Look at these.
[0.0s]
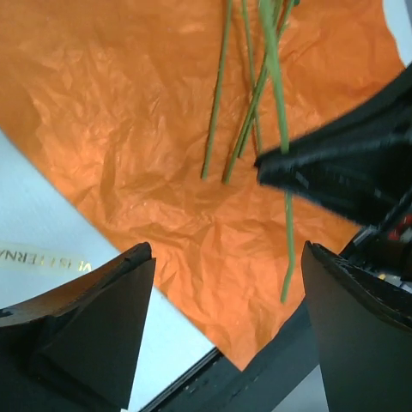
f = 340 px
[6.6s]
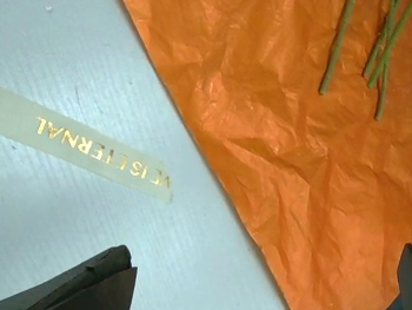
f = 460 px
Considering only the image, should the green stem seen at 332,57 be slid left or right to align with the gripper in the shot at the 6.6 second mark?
left

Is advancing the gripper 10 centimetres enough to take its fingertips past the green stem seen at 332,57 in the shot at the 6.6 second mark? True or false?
false

